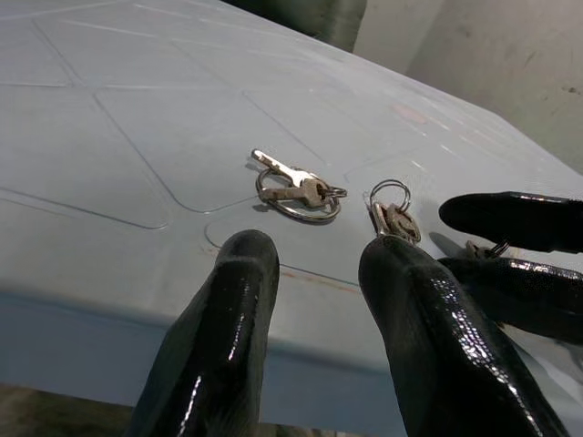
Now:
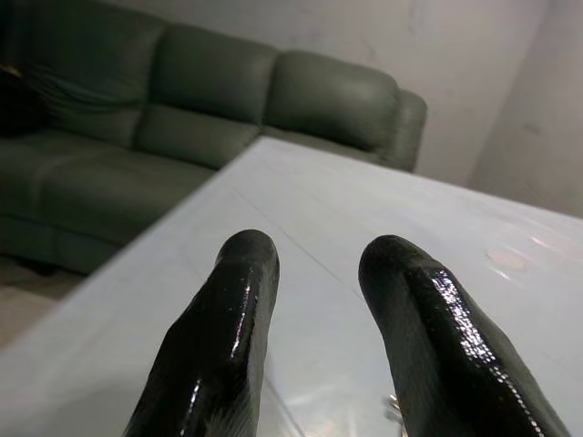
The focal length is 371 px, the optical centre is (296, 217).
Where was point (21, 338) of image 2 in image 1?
out of view
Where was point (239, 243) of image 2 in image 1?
on the gripper
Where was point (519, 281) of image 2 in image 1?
[421, 130]
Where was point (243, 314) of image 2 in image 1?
on the gripper
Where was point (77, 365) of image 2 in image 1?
out of view
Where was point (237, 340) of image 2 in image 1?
on the gripper
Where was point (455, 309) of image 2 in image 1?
on the gripper
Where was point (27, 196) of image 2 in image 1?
out of view
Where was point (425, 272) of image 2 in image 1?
on the gripper
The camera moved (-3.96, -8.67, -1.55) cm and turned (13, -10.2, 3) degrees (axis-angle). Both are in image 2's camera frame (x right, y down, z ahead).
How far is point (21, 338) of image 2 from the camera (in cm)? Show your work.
Same point in image 1: out of view, so can't triangulate
Depth ≈ 18.0 cm
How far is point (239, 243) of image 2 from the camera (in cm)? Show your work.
Same point in image 1: it moves with the camera, so can't triangulate
Depth ≈ 9.2 cm
